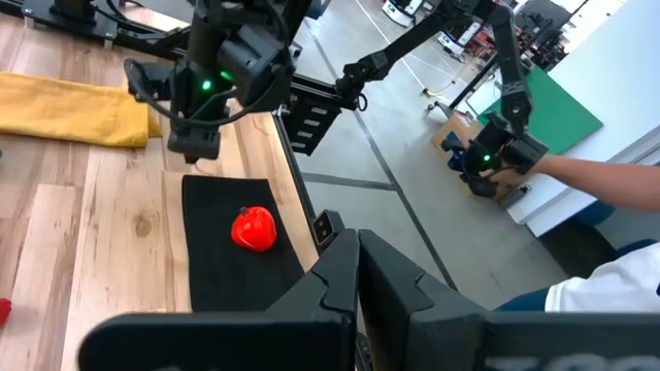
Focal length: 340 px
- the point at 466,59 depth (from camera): 529 centimetres
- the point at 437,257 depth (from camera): 222 centimetres
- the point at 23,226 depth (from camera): 35 centimetres
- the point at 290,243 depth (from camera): 50 centimetres
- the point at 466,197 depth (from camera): 304 centimetres
